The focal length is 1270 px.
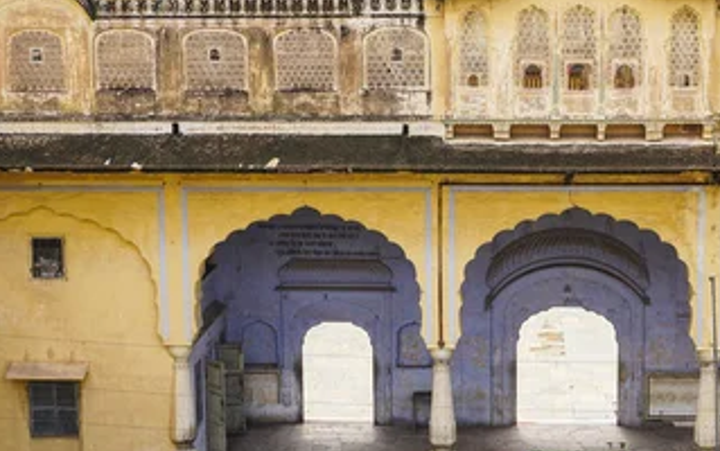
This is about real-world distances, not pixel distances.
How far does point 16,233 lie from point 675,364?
9.67 metres

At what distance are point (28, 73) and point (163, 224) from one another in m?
2.68

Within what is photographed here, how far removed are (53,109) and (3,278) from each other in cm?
232

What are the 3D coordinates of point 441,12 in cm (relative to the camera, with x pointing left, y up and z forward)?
(-102, 270, 1601)

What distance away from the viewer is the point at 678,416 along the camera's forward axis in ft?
62.6

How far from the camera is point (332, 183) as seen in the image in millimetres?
16124

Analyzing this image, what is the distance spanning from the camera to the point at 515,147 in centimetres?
1581

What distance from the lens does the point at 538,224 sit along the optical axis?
18.9m

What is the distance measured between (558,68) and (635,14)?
3.83 ft

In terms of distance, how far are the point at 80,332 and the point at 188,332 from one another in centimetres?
153

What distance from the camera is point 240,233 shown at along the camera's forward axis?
63.8 ft

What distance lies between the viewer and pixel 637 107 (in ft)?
51.7

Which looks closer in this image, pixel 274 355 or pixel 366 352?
pixel 274 355

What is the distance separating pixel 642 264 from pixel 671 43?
167 inches

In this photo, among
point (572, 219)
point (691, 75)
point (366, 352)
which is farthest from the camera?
point (366, 352)

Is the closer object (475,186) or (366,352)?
(475,186)

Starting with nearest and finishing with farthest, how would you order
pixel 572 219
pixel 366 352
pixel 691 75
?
pixel 691 75 < pixel 572 219 < pixel 366 352

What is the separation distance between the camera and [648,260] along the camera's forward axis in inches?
744

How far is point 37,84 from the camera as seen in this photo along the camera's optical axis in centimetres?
1691

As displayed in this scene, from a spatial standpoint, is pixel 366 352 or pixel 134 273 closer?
pixel 134 273

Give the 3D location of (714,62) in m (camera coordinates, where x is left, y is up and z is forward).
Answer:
(-4.43, 2.05, 15.61)

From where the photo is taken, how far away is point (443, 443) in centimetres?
1651

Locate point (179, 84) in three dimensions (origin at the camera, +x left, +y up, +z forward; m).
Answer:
(2.33, 1.83, 16.69)
